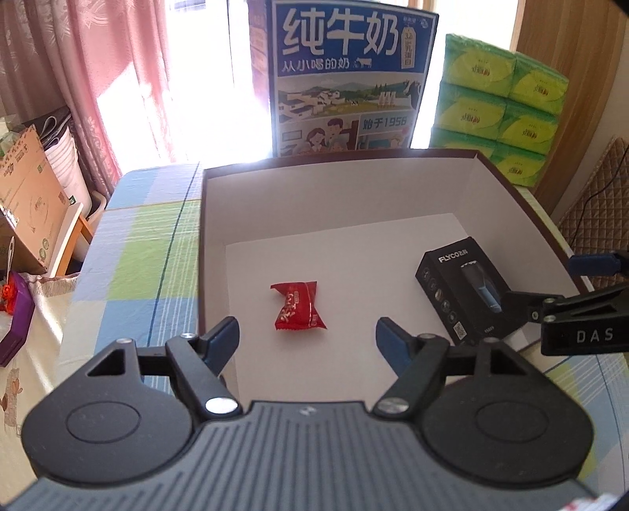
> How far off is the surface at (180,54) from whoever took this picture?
95.8 cm
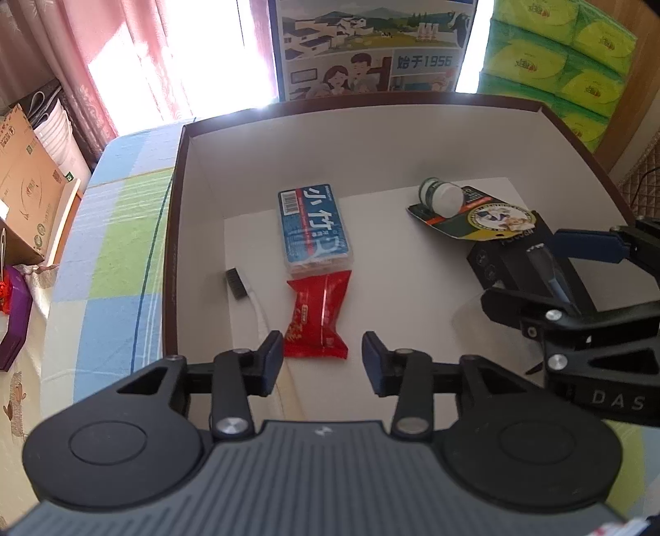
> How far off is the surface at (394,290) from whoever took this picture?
25.5 cm
